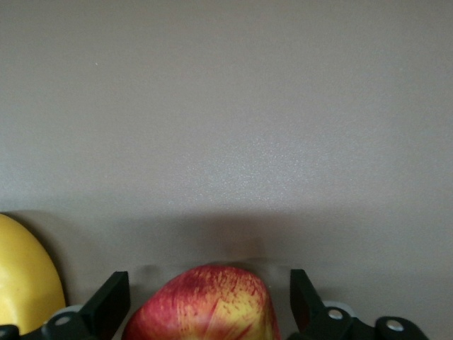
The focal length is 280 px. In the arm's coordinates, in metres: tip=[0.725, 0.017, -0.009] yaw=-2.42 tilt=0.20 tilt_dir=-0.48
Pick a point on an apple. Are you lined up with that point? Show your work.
Apple: pixel (202, 305)
Where the gripper would land: (211, 276)
Error right in the picture ≈ 0.003 m
Error up in the picture ≈ 0.002 m
Picture right, in the arm's axes = (cos(yaw), sin(yaw)) = (cos(-2.42), sin(-2.42)) = (-0.751, -0.661)
Picture up, in the arm's axes = (-sin(yaw), cos(yaw)) = (0.661, -0.751)
Move = error right * picture right + error up * picture up = 0.003 * (-0.751, -0.661) + 0.002 * (0.661, -0.751) = (-0.001, -0.003) m
New position = tip + move = (0.725, 0.017) + (-0.001, -0.003) = (0.724, 0.014) m
Length of the move = sqrt((-0.001)^2 + (-0.003)^2) = 0.003 m
Lined up (within 0.02 m)? 0.003 < 0.02, so yes
